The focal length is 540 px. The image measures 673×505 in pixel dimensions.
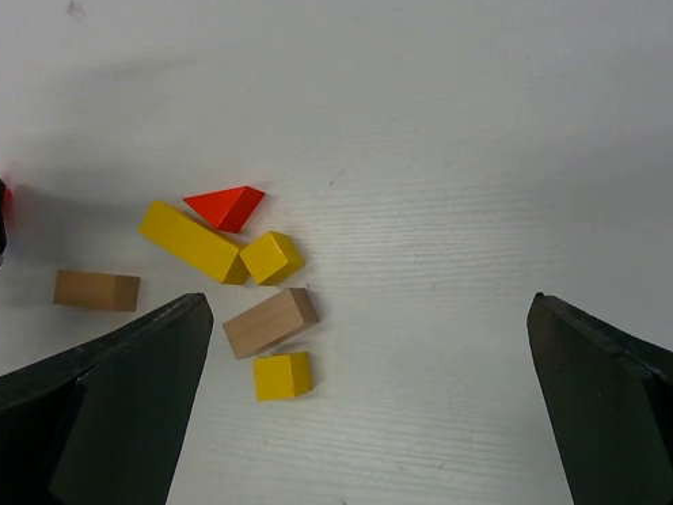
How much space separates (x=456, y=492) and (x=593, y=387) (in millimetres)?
225

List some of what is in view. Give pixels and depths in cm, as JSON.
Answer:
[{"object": "wooden block", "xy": [270, 322], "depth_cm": 32.1}]

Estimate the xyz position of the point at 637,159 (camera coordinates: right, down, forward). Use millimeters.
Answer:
(165, -51, 282)

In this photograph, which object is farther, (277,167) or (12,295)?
(12,295)

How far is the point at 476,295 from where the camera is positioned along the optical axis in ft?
1.000

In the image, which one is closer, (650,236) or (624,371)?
(624,371)

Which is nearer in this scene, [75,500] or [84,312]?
[75,500]

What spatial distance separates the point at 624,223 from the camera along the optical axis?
281 mm

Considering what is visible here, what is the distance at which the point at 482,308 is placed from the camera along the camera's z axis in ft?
0.995

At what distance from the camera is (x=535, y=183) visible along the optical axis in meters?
0.299

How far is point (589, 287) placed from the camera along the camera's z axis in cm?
28.5

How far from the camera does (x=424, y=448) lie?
308 millimetres

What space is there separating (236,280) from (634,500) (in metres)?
0.283

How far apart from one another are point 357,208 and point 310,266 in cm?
4.8

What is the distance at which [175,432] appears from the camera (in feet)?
0.422

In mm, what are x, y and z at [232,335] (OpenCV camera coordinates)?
(-62, 50, 329)

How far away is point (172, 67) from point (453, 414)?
0.307 metres

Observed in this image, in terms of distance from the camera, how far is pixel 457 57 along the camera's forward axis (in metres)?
0.321
